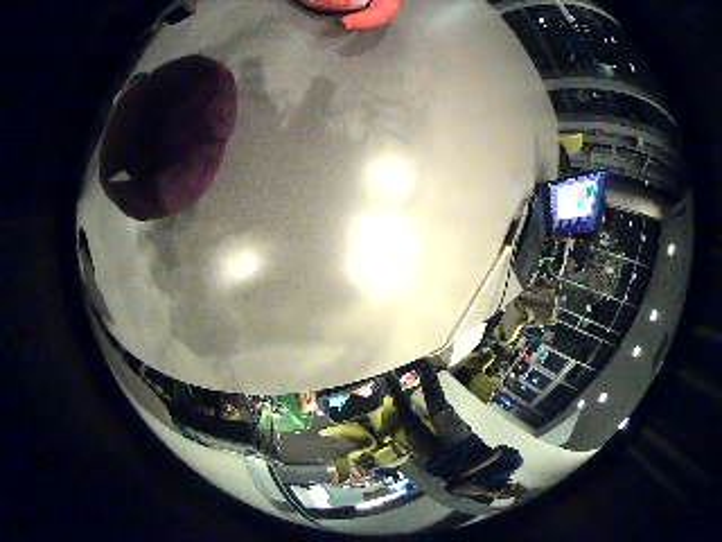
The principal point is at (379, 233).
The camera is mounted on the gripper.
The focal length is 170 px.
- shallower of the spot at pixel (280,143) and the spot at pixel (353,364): the spot at pixel (280,143)
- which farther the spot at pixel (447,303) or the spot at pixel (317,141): the spot at pixel (447,303)
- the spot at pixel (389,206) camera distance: 15.3 centimetres
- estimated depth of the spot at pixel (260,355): 11.7 centimetres
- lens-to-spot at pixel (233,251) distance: 9.7 centimetres
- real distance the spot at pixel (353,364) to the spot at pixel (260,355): 11.3 centimetres
